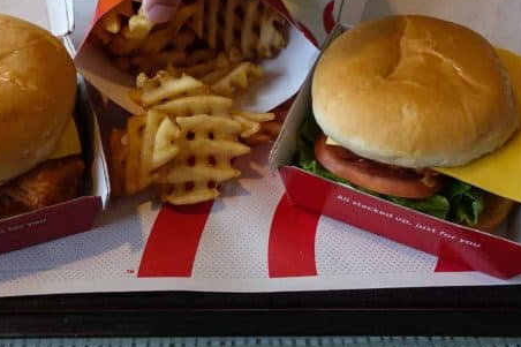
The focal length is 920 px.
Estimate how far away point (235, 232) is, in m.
0.446
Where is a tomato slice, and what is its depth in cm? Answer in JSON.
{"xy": [377, 173], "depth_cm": 43.8}
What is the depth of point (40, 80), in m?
0.421
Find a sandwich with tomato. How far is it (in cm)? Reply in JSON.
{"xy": [414, 115], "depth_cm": 41.9}
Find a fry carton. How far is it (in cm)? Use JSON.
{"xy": [217, 19], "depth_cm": 50.6}
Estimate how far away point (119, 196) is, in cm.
46.0
